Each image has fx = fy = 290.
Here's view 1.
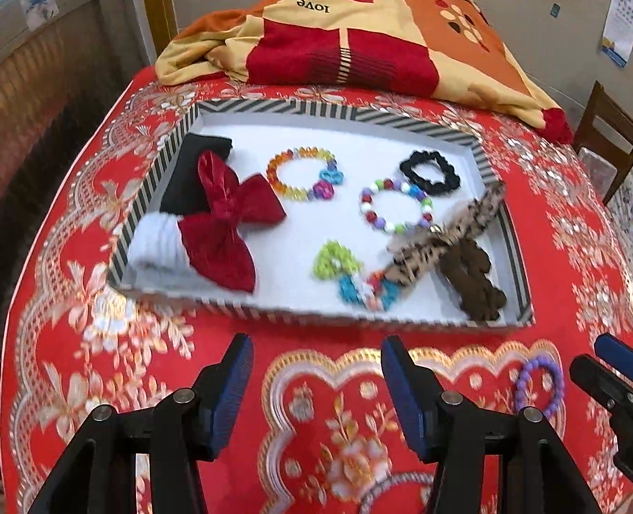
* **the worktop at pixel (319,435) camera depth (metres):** 0.168
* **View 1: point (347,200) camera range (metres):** 0.259
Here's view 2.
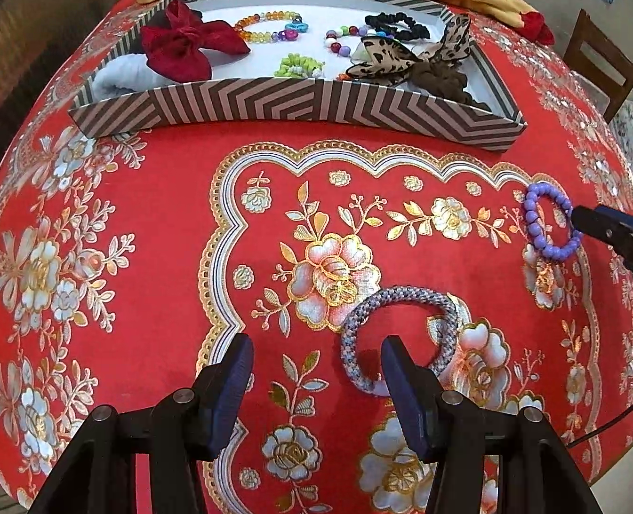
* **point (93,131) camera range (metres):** 0.156
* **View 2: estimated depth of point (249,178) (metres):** 0.158
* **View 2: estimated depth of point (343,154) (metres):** 0.167
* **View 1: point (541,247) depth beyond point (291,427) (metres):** 0.092
